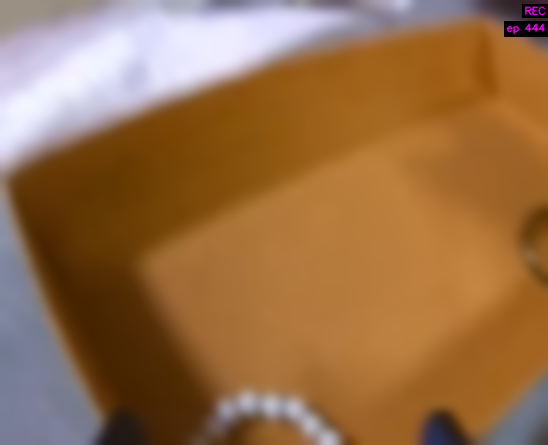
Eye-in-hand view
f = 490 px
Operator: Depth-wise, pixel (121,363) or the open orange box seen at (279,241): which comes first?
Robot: pixel (121,363)
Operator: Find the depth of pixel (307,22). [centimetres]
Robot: 47.2
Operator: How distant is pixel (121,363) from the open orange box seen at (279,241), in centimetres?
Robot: 9.9
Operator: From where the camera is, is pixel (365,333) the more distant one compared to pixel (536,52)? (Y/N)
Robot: N
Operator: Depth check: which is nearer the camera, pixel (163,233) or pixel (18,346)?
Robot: pixel (18,346)
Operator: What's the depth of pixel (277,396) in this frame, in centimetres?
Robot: 18.6
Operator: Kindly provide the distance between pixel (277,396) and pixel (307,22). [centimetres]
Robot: 40.0
